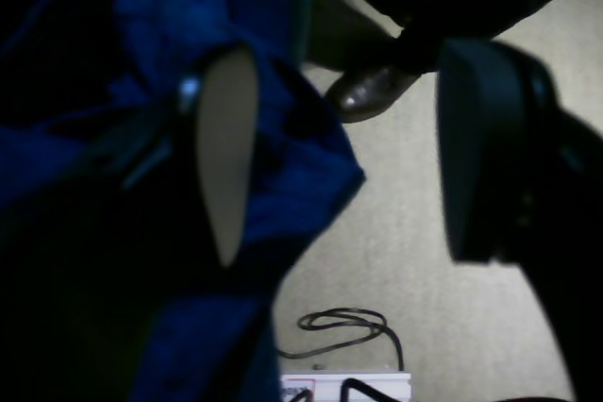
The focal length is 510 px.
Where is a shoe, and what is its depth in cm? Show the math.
Pixel: (368, 87)
Edge pixels: (360, 70), (387, 109)
Span in the image = sqrt((387 - 360)^2 + (109 - 70)^2) = 47 px
Real span ≈ 9.0 cm
Depth = focal length * real span / span in the image = 510 * 9.0 / 47 = 97.7 cm
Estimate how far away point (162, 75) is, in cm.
16.5
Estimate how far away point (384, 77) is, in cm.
95.4
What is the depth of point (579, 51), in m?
1.514
